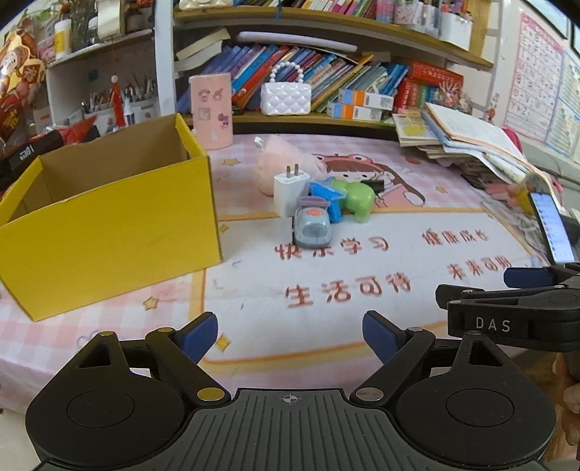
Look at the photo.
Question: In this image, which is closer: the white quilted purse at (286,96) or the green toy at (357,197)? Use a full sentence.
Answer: Of the white quilted purse at (286,96) and the green toy at (357,197), nearest the camera position is the green toy.

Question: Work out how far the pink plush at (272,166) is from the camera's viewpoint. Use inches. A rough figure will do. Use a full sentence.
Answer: The camera is separated from the pink plush at (272,166) by 13 inches.

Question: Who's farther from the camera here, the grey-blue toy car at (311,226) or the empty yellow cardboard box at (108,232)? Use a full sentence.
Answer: Of the grey-blue toy car at (311,226) and the empty yellow cardboard box at (108,232), the one sitting further away is the grey-blue toy car.

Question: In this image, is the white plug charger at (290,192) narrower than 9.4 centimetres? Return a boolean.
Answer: True

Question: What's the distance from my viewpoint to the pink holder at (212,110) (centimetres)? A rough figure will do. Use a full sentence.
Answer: From where the picture was taken, the pink holder at (212,110) is about 47 centimetres away.

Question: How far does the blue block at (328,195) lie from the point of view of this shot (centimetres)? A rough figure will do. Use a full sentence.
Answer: In camera coordinates, the blue block at (328,195) has a depth of 32 centimetres.

